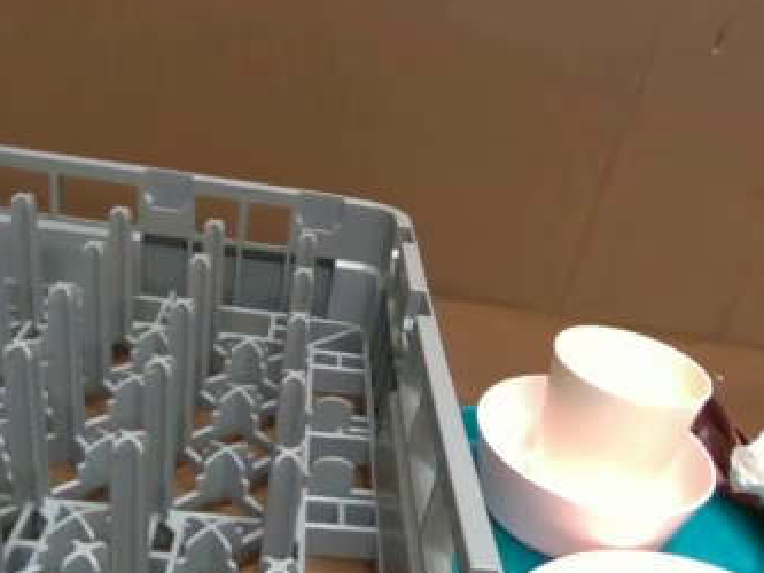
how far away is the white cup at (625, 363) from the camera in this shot 37.2 cm
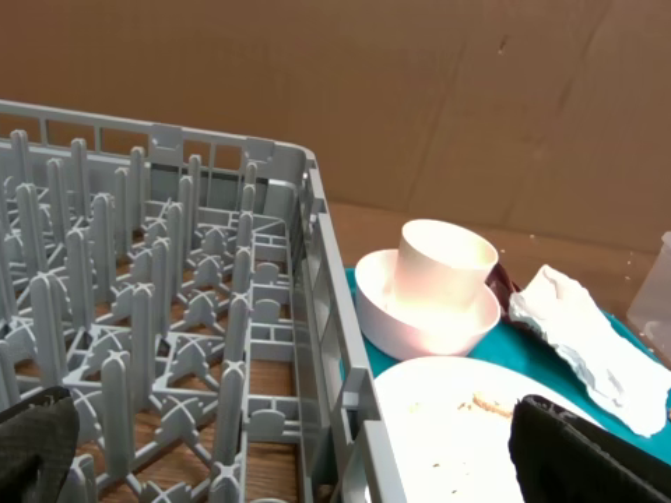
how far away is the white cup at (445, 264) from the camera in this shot 32.6 cm
